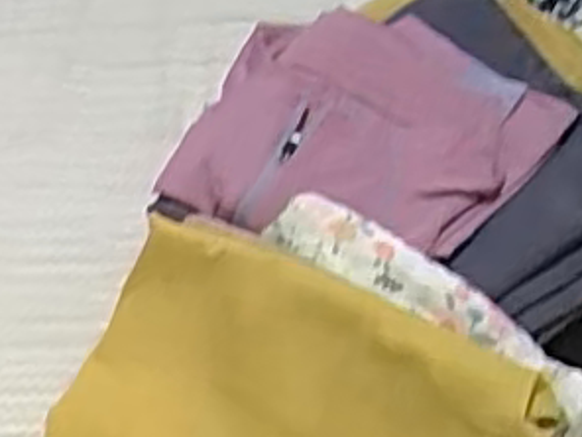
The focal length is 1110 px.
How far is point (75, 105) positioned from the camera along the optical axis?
0.849m

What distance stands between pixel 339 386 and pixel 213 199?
0.571 feet

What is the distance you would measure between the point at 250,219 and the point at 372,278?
0.298 ft

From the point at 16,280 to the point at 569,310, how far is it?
1.163 ft

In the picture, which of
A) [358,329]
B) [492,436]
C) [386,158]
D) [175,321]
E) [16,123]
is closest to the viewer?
[492,436]

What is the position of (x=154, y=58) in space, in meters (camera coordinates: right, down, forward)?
(-0.108, -0.127, 0.868)

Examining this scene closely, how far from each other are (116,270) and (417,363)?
0.258 m

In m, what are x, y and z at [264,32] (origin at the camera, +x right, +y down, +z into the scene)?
(-0.018, -0.127, 0.752)

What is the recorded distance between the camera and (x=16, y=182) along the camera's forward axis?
0.798 meters

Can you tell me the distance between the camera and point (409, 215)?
663mm

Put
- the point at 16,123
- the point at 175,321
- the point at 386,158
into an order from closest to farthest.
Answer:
the point at 175,321, the point at 386,158, the point at 16,123

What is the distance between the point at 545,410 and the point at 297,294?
138mm

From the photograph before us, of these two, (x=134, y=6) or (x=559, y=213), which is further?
(x=134, y=6)

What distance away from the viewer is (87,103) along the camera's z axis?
848 millimetres

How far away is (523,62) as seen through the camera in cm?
72.9

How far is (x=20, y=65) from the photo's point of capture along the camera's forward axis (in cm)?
89.0

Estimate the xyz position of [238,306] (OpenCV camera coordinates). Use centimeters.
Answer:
(-2.8, 4.8, 60.5)

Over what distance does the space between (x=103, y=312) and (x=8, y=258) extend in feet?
0.288

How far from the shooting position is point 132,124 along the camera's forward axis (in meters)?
0.824

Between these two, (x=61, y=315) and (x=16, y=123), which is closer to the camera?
(x=61, y=315)

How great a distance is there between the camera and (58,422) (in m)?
0.634

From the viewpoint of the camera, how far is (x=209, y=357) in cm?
60.9

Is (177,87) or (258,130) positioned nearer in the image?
(258,130)
